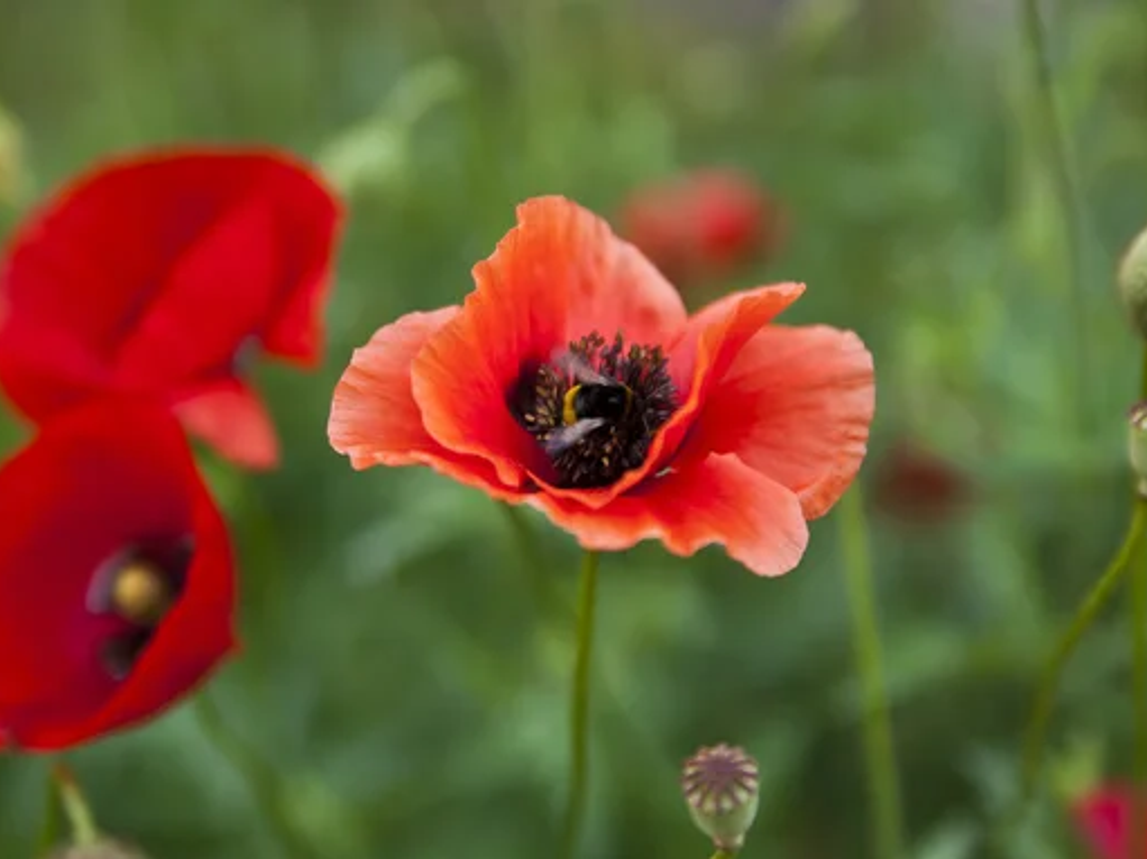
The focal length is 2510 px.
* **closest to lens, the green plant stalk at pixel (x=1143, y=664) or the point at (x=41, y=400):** The green plant stalk at pixel (x=1143, y=664)
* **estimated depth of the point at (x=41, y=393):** 41.1 centimeters
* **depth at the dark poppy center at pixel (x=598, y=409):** 34.6 centimeters
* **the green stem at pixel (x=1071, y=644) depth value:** 35.0 centimeters
